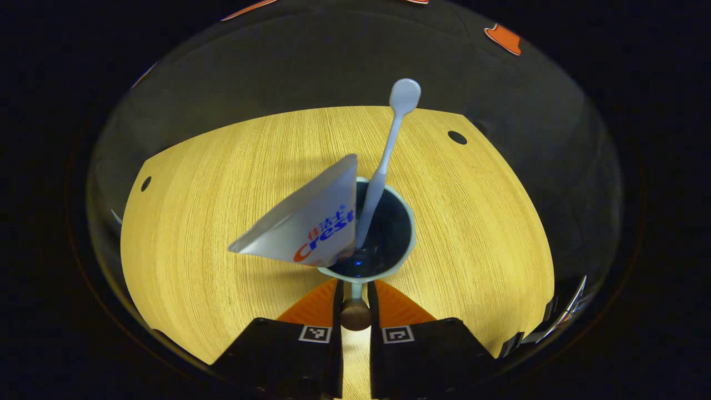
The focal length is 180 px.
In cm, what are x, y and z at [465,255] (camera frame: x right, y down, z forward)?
(17.3, 9.3, 23.1)

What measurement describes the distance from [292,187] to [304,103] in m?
0.252

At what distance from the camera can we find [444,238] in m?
0.246

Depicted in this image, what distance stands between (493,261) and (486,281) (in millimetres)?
41

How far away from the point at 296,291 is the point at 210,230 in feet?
0.601

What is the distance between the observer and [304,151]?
0.983ft

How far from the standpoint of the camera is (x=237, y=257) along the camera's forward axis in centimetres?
20.4

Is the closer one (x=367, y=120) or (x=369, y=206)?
(x=369, y=206)

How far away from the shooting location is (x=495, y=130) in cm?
40.8

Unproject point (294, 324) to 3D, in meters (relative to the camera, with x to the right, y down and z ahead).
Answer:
(-0.029, 0.066, 0.063)

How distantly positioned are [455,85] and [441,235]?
1.332ft

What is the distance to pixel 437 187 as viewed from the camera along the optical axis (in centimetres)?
29.2

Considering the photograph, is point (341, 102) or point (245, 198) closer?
point (245, 198)

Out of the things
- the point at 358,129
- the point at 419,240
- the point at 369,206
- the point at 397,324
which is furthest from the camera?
the point at 358,129

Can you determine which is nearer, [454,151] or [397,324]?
[397,324]

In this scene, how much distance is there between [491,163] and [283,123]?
507 millimetres

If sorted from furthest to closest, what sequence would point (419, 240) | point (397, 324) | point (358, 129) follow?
point (358, 129) > point (419, 240) > point (397, 324)

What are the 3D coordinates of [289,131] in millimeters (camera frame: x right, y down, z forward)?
(-136, -168, 322)

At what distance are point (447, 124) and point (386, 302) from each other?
1.619ft

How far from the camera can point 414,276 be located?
0.214m

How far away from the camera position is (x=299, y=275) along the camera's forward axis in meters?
0.204

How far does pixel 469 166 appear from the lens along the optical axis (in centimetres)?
32.6

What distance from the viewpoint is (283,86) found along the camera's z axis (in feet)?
0.907
